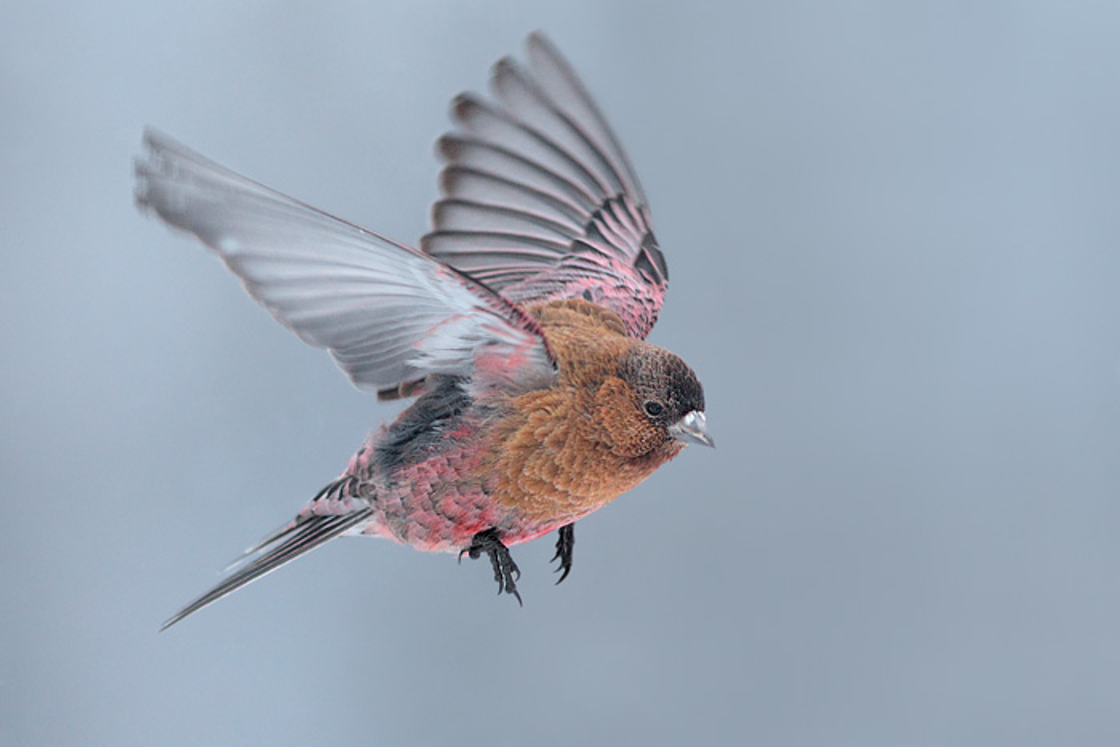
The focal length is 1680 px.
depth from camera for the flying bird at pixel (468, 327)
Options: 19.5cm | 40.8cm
40.8cm
